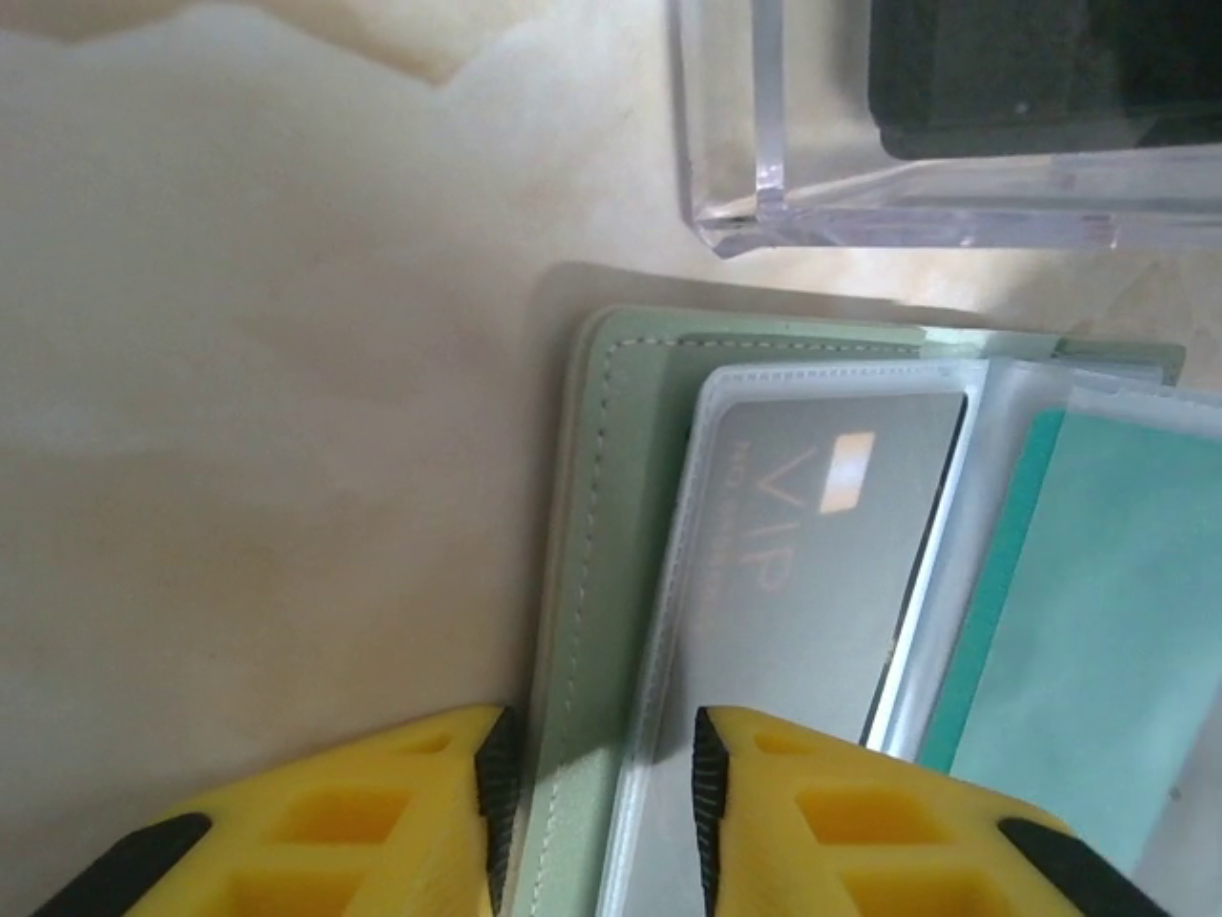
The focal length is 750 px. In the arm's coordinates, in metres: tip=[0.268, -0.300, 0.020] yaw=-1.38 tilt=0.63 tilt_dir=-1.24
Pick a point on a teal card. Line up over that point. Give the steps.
Teal card: pixel (1083, 673)
Spot straight below the gripper: (598, 733)
Offset right in the image ≈ 0.071 m
Offset up in the image ≈ -0.005 m, ignoring height (the point only appears above the landing spot because of the viewpoint)
Image right, in the arm's axes = (cos(yaw), sin(yaw)) = (cos(-1.38), sin(-1.38)) = (0.190, -0.982)
Image up, in the arm's axes = (-sin(yaw), cos(yaw)) = (0.982, 0.190)
Move = offset right × image right + offset up × image up = 0.071 × (0.190, -0.982) + (-0.005) × (0.982, 0.190) = (0.009, -0.071) m
New position = tip + move = (0.268, -0.300) + (0.009, -0.071) = (0.277, -0.371) m
Length of the move = √(0.009² + (-0.071)²) = 0.072 m
Lined up before moving (within 0.02 m)? 0.072 ≥ 0.02, so no
